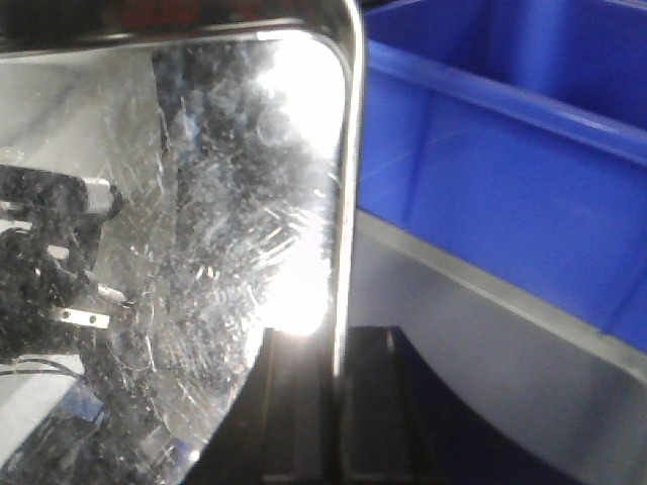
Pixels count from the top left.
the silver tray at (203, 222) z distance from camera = 6.0 inches
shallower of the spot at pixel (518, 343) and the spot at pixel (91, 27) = the spot at pixel (91, 27)
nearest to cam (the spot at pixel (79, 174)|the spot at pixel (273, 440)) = the spot at pixel (273, 440)
